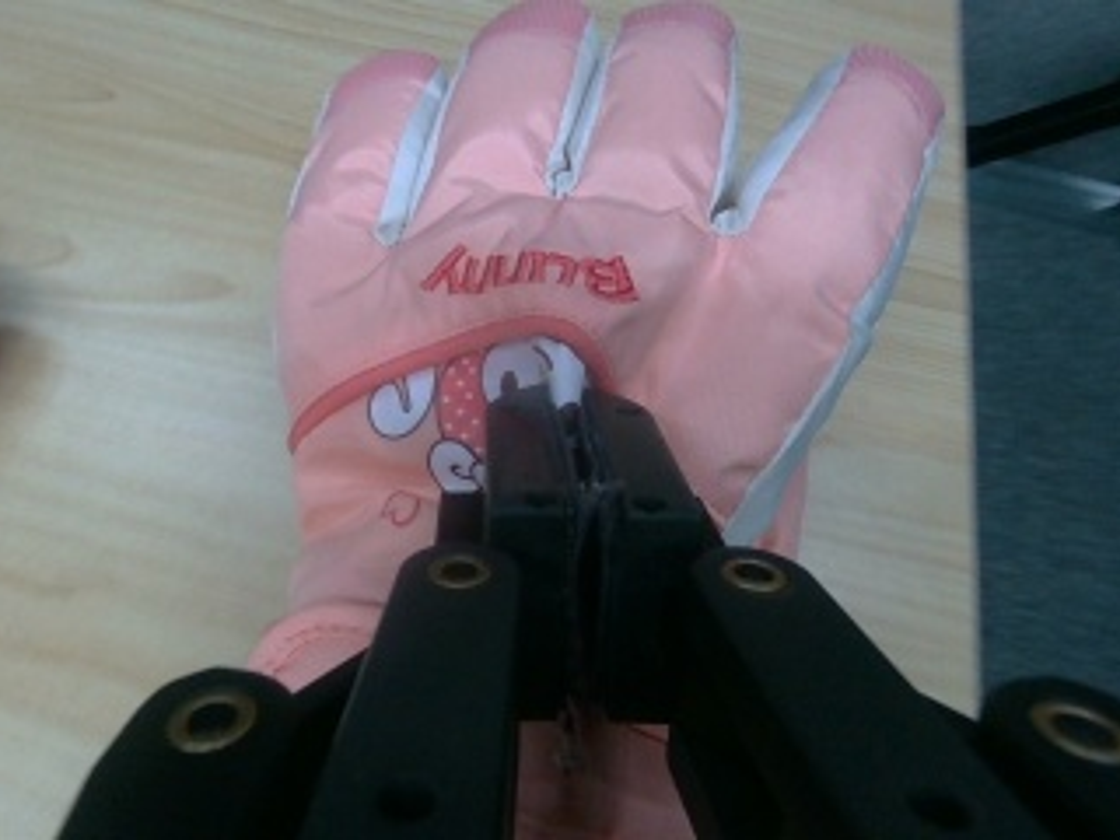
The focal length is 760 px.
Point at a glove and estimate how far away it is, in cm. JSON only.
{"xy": [533, 236], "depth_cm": 13.3}
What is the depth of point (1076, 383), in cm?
96.1
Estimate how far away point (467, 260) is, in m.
0.14
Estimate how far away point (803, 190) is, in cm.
13.0
